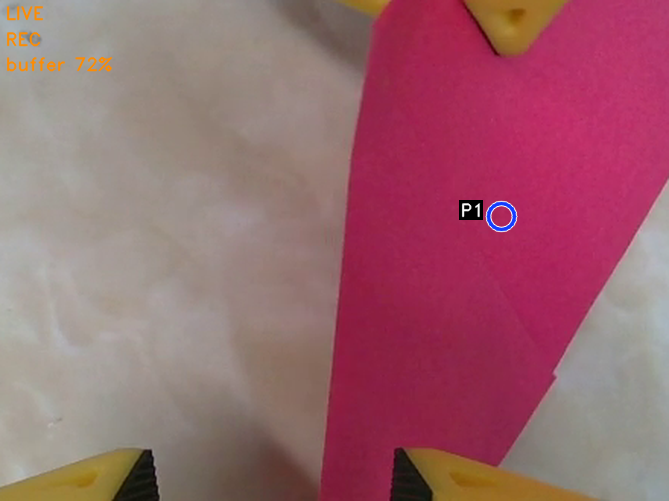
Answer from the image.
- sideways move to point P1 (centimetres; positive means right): +4.5
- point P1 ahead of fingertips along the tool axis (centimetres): 4.2
